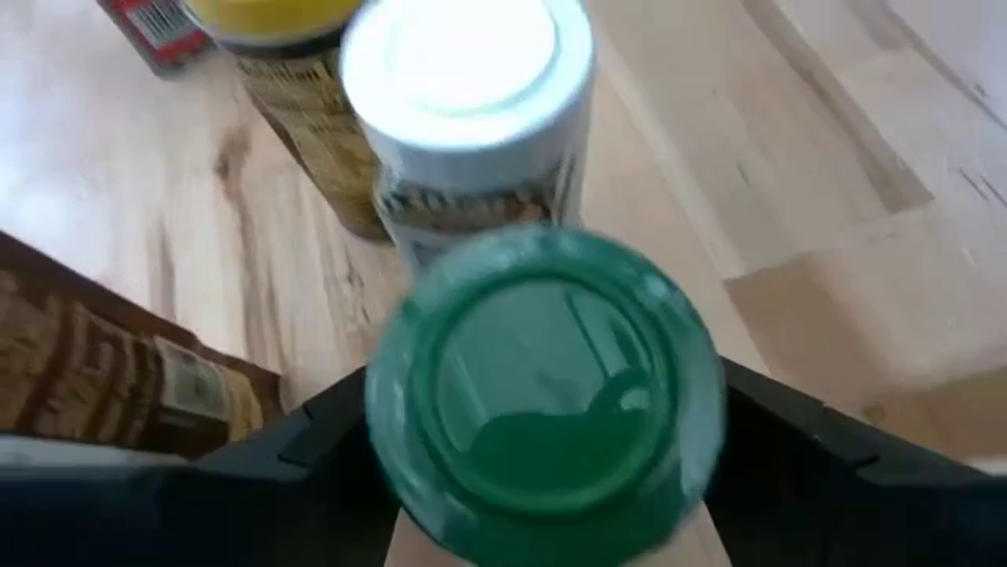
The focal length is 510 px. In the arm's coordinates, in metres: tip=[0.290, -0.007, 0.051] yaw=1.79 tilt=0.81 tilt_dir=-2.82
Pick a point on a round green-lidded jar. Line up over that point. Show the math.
Round green-lidded jar: pixel (545, 389)
Going straight down, the gripper lands at: (551, 369)
Offset right in the image ≈ -0.001 m
Offset up in the image ≈ -0.014 m
Image right, in the arm's axes = (cos(yaw), sin(yaw)) = (cos(1.79), sin(1.79)) = (-0.217, 0.976)
Image up, in the arm's axes = (-sin(yaw), cos(yaw)) = (-0.976, -0.217)
Move = offset right × image right + offset up × image up = -0.001 × (-0.217, 0.976) + (-0.014) × (-0.976, -0.217) = (0.014, 0.002) m
New position = tip + move = (0.290, -0.007) + (0.014, 0.002) = (0.304, -0.005) m
Length of the move = √(0.014² + 0.002²) = 0.014 m
Lined up before the move (within 0.02 m)? 0.014 < 0.02, so yes
